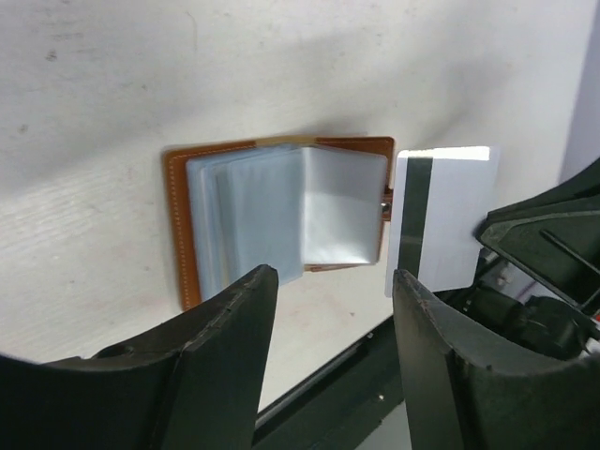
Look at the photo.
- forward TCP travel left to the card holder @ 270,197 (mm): 97
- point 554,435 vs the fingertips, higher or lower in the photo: lower
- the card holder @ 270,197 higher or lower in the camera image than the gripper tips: higher
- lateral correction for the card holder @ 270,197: left
